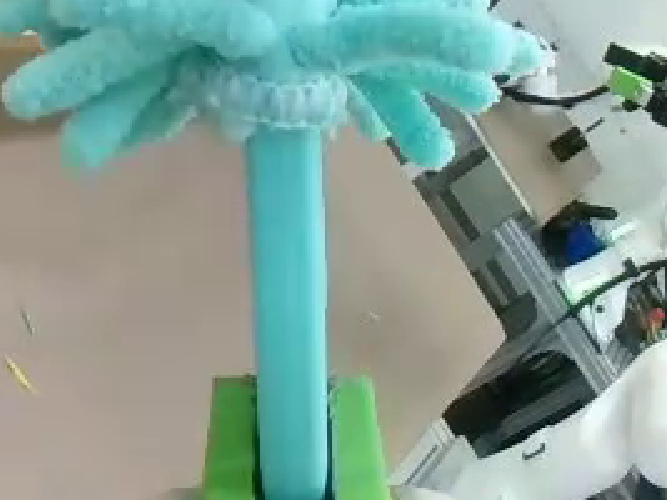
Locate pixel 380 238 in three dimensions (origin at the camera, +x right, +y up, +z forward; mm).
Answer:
(63, 15, 1199)

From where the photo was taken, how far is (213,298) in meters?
0.847

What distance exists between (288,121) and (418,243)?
1191 mm

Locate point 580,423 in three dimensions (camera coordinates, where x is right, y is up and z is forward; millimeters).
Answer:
(327, -230, 1156)

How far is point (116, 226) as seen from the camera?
787mm

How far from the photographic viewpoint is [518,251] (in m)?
2.217

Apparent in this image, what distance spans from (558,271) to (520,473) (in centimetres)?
114.9

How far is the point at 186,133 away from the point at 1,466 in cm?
48.2

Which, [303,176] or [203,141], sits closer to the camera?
[303,176]

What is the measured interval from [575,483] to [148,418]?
665 mm

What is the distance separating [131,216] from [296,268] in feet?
2.351

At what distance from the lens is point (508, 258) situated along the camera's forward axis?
2226 millimetres

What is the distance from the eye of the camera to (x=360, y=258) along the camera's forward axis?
112.7cm

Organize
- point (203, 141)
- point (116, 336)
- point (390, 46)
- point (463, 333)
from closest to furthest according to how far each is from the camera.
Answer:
point (390, 46) → point (116, 336) → point (203, 141) → point (463, 333)

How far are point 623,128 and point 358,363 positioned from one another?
8.937 feet

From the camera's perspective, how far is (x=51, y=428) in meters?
0.614

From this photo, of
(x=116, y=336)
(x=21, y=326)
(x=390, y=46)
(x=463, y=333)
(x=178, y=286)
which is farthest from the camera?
(x=463, y=333)

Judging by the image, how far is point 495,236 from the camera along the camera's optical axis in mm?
2237

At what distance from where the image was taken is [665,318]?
8.754ft

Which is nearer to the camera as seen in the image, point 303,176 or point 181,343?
point 303,176

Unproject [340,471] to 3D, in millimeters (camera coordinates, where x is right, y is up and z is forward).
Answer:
(1, -31, 124)

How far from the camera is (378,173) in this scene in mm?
1317

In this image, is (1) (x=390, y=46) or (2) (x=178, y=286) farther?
(2) (x=178, y=286)
